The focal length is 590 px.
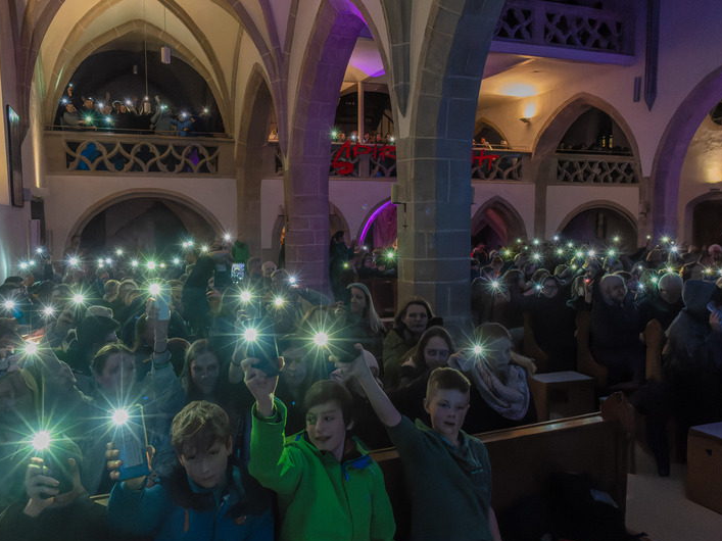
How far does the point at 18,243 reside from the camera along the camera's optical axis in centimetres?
878

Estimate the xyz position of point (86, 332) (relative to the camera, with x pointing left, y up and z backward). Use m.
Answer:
(1.78, -0.40, -3.80)

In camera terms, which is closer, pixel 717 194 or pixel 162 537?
pixel 162 537

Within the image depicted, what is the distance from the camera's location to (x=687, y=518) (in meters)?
3.84

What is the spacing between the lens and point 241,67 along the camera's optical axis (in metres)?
14.1

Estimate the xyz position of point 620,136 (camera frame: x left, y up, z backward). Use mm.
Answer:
(-8135, 4215, -18875)

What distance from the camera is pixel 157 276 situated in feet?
23.7

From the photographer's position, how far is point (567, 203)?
16.4 m

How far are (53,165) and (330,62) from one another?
24.9 ft

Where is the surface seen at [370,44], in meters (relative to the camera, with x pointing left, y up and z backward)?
(-0.19, 4.67, -12.31)

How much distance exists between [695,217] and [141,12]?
15657 mm

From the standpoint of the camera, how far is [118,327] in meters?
4.46

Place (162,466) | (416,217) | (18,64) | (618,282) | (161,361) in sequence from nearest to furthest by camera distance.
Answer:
1. (162,466)
2. (161,361)
3. (618,282)
4. (416,217)
5. (18,64)

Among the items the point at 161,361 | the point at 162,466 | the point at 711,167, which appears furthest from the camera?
the point at 711,167

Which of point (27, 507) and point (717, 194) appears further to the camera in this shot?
point (717, 194)

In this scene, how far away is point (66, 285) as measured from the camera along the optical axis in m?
5.71

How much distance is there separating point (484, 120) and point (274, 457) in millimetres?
18521

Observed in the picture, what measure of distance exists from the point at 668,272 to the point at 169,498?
483 centimetres

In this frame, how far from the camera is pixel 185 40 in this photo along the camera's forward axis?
15.7 metres

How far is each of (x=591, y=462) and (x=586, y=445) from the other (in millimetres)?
109

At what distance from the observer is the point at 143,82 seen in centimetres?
1769

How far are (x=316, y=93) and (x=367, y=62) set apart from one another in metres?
5.21
